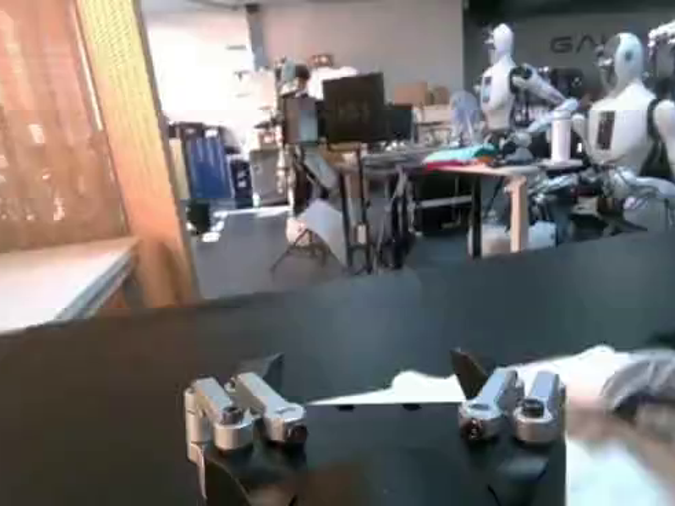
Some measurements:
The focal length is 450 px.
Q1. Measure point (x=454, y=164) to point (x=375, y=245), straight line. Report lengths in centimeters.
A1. 94.8 cm

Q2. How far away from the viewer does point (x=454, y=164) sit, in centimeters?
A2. 202.4 cm

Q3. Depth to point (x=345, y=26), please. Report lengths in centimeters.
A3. 565.4 cm

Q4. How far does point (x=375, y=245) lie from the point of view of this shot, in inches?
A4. 112.5 in

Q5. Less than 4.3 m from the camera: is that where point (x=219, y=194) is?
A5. No

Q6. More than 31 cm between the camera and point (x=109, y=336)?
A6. Yes

